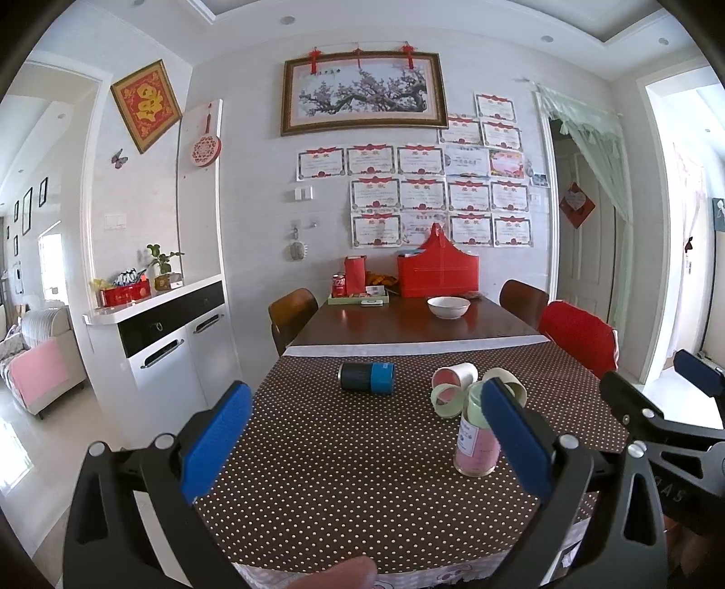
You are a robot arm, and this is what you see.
Does the white sideboard seen at (158, 331) lie beyond 400 mm of the camera?
A) No
B) Yes
B) Yes

What's the depth to the spot at (437, 489)?
A) 106 mm
B) 325 mm
C) 186 mm
D) 61 mm
B) 325 mm

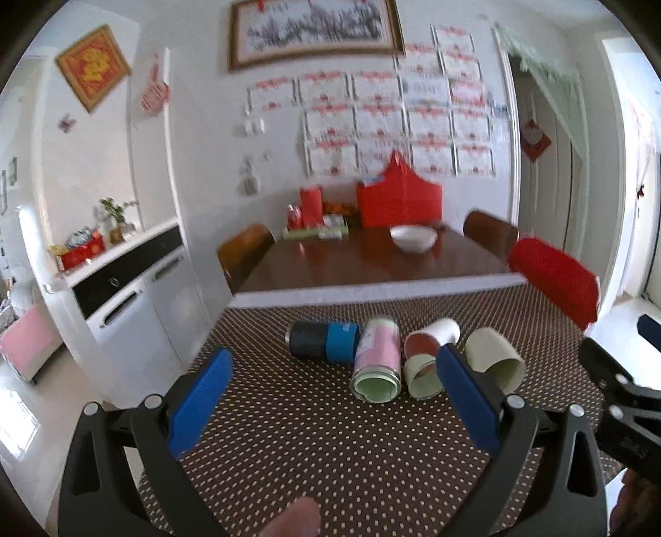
Does the spot at (201, 159) lie beyond 2000 mm of the camera?
A) Yes
B) No
B) No

What's the depth to the pink cup seen at (378, 359)?
A) 750 mm
B) 334 mm
C) 501 mm
D) 223 mm
B) 334 mm

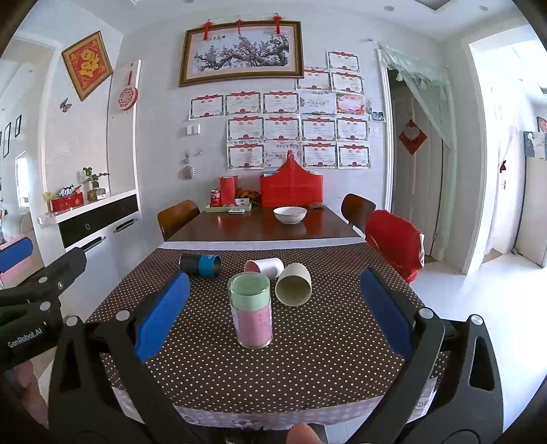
Does the red box seen at (291, 188) lie beyond 950 mm of the camera?
A) Yes
B) No
A) Yes

What's the depth to the cream cup seen at (294, 284)?
A) 222 mm
B) 332 mm
C) 496 mm
D) 149 mm
C) 496 mm

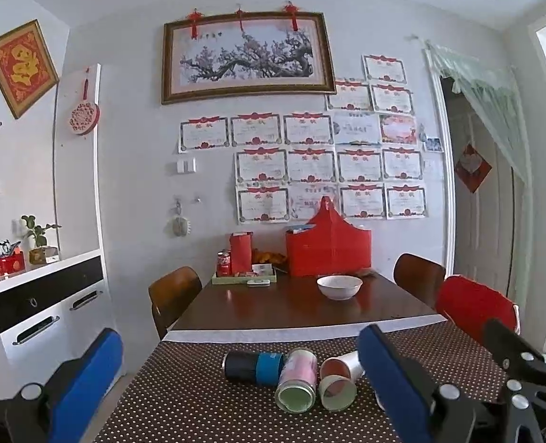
Does the white cup seen at (338, 384) lie beyond 800 mm of the camera?
A) No
B) Yes
A) No

What's the depth to the white sideboard seen at (35, 305)?
A) 1901 mm
B) 922 mm
B) 922 mm

